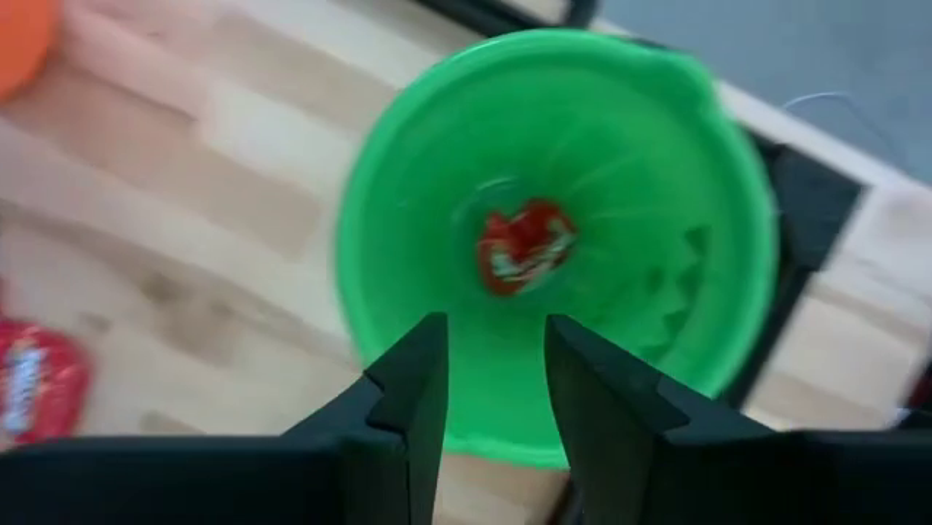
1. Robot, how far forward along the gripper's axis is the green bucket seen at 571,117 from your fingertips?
~14.4 cm
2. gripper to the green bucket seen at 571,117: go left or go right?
right
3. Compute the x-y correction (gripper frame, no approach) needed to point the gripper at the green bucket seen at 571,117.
right 4.1 cm / up 4.0 cm
